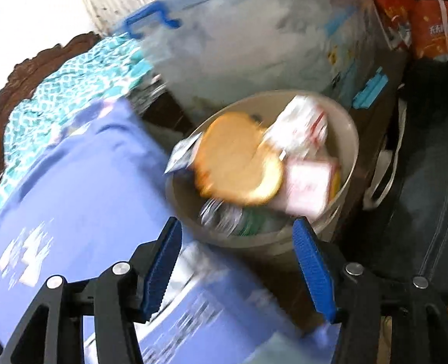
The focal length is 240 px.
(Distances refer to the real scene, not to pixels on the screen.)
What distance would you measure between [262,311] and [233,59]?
1.045 ft

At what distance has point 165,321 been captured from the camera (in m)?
0.152

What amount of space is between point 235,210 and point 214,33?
24.3 centimetres

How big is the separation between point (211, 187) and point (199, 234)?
0.046 meters

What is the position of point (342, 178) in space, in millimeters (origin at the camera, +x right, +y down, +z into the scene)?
(114, -2, 211)

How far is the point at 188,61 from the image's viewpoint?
38.5 centimetres

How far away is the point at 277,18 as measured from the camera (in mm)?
233

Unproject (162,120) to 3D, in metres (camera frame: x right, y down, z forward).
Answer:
(-0.174, -0.169, 0.640)

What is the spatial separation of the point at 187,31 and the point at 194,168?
0.767 ft

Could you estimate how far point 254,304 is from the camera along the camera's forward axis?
15.2cm

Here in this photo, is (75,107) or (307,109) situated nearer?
(307,109)

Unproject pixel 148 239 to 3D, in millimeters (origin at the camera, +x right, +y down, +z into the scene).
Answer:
(-69, 53, 206)

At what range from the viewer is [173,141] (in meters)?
0.604

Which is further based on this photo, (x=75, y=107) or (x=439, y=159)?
(x=75, y=107)

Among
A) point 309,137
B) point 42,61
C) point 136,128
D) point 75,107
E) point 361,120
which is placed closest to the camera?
point 309,137

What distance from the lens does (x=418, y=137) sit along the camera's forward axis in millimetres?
374

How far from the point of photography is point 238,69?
331mm

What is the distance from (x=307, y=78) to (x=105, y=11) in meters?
2.169

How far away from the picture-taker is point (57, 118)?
3.431 ft

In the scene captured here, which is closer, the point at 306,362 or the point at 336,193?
the point at 306,362

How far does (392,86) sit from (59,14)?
2.721 m

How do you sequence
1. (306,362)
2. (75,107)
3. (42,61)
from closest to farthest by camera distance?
1. (306,362)
2. (75,107)
3. (42,61)

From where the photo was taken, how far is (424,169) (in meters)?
0.336
